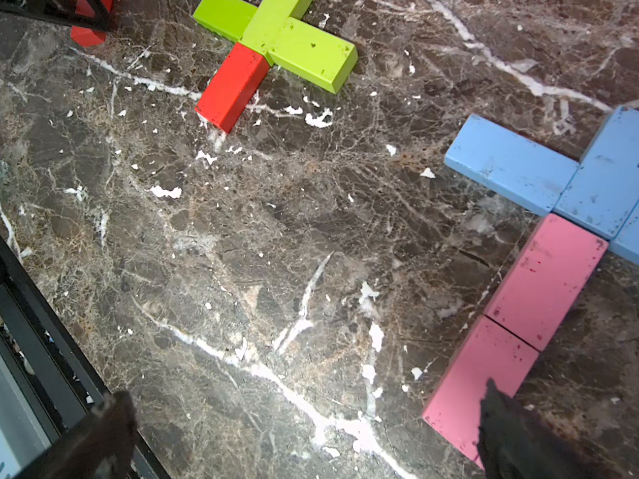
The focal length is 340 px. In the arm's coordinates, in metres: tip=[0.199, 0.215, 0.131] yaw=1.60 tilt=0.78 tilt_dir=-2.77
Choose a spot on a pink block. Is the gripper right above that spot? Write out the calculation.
Pink block: at (547, 276)
Going straight down, the gripper lands at: (369, 356)
Offset right in the picture ≈ 0.094 m
Offset up in the picture ≈ 0.041 m
Picture right, in the arm's axes = (cos(yaw), sin(yaw)) = (cos(1.60), sin(1.60)) = (-0.029, 1.000)
Picture up, in the arm's axes = (-sin(yaw), cos(yaw)) = (-1.000, -0.029)
Move = offset right × picture right + offset up × picture up = 0.094 × (-0.029, 1.000) + 0.041 × (-1.000, -0.029) = (-0.044, 0.093) m
Goal = tip + move = (0.199, 0.215) + (-0.044, 0.093) = (0.155, 0.308) m
Distance to move = √((-0.044)² + 0.093²) = 0.103 m
Lined up (within 0.02 m)? 0.103 ≥ 0.02, so no
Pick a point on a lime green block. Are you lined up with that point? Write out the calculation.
Lime green block: at (320, 57)
Going straight down, the gripper lands at: (369, 356)
Offset right in the picture ≈ -0.023 m
Offset up in the picture ≈ 0.186 m
Picture right, in the arm's axes = (cos(yaw), sin(yaw)) = (cos(1.60), sin(1.60)) = (-0.029, 1.000)
Picture up, in the arm's axes = (-sin(yaw), cos(yaw)) = (-1.000, -0.029)
Move = offset right × picture right + offset up × picture up = -0.023 × (-0.029, 1.000) + 0.186 × (-1.000, -0.029) = (-0.185, -0.028) m
Goal = tip + move = (0.199, 0.215) + (-0.185, -0.028) = (0.014, 0.187) m
Distance to move = √((-0.185)² + (-0.028)²) = 0.187 m
Lined up (within 0.02 m)? 0.187 ≥ 0.02, so no
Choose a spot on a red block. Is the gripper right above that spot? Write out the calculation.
Red block: at (243, 71)
Going straight down, the gripper lands at: (369, 356)
Offset right in the picture ≈ -0.084 m
Offset up in the picture ≈ 0.190 m
Picture right, in the arm's axes = (cos(yaw), sin(yaw)) = (cos(1.60), sin(1.60)) = (-0.029, 1.000)
Picture up, in the arm's axes = (-sin(yaw), cos(yaw)) = (-1.000, -0.029)
Move = offset right × picture right + offset up × picture up = -0.084 × (-0.029, 1.000) + 0.190 × (-1.000, -0.029) = (-0.188, -0.090) m
Goal = tip + move = (0.199, 0.215) + (-0.188, -0.090) = (0.011, 0.125) m
Distance to move = √((-0.188)² + (-0.090)²) = 0.208 m
Lined up (within 0.02 m)? 0.208 ≥ 0.02, so no
